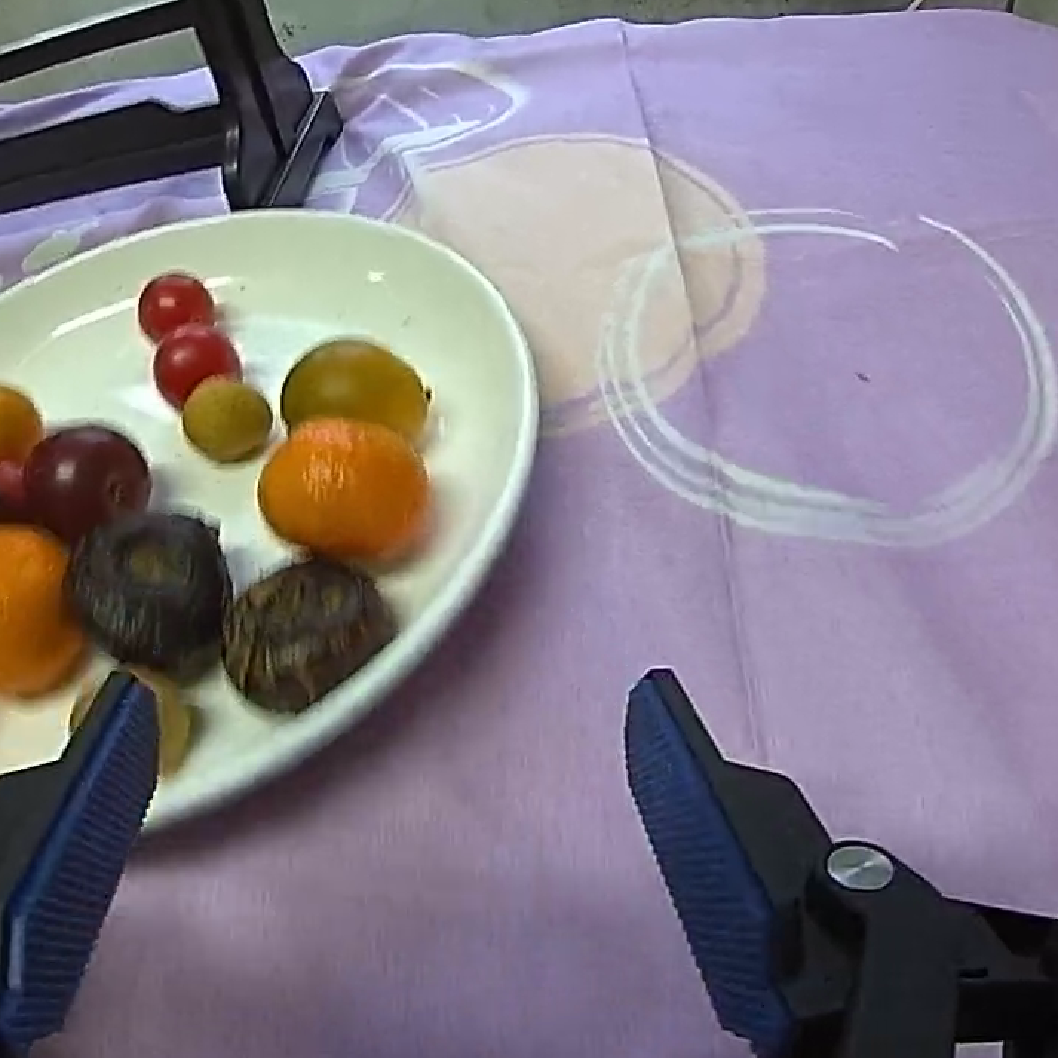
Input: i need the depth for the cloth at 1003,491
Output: It's about 20.8 centimetres away.
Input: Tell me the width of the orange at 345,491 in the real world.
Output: I'd estimate 4.2 centimetres.
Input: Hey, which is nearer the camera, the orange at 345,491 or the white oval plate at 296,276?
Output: The orange is the nearer one.
